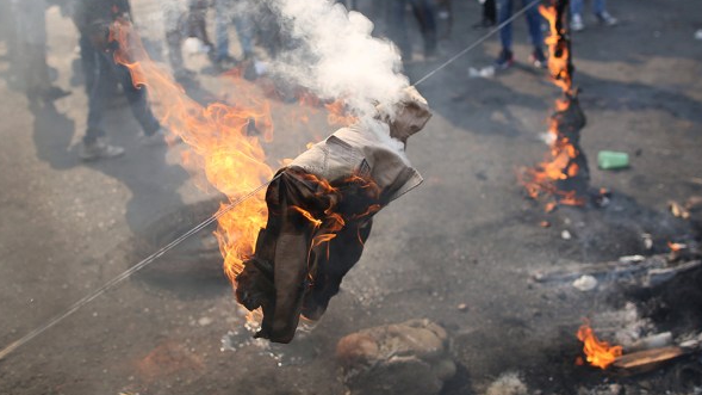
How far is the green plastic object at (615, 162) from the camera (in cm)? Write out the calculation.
Opposite edges: (596, 159), (630, 162)
Actual size ≈ 27.3 cm
Apparent size = √((630 - 596)² + (162 - 159)²) = 34 px
Focal length ≈ 640 px
Distance from the camera = focal length × actual size / apparent size = 640 × 27.3 / 34 = 513.9 cm
